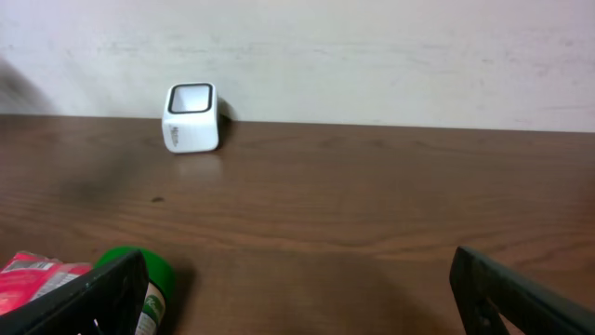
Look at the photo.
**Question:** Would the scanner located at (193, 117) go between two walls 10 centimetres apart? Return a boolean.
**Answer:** true

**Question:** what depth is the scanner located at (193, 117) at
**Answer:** about 48 centimetres

